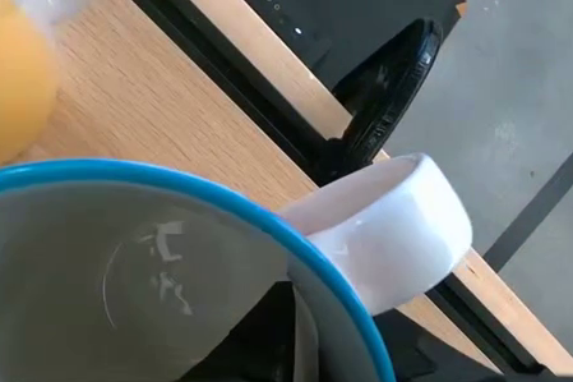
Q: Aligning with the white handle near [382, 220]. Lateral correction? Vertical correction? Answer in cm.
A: right by 0.8 cm; up by 3.0 cm
